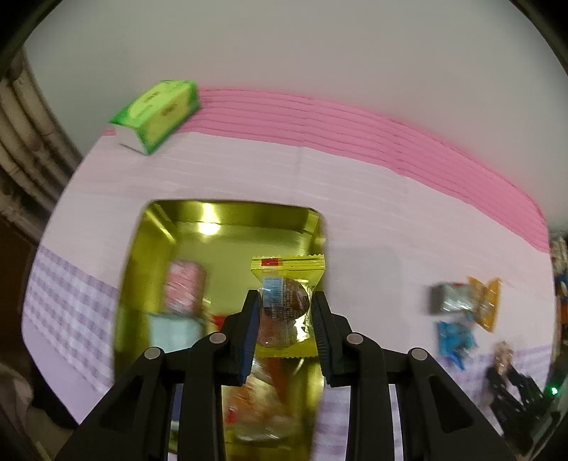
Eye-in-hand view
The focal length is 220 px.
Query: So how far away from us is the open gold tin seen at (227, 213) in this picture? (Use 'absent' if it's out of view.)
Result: roughly 0.209 metres
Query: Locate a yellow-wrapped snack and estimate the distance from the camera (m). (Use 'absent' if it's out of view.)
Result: (288, 270), 0.116 metres
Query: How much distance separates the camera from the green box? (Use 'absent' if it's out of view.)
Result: roughly 0.244 metres
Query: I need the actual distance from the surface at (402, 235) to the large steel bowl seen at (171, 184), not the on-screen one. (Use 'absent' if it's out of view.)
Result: absent
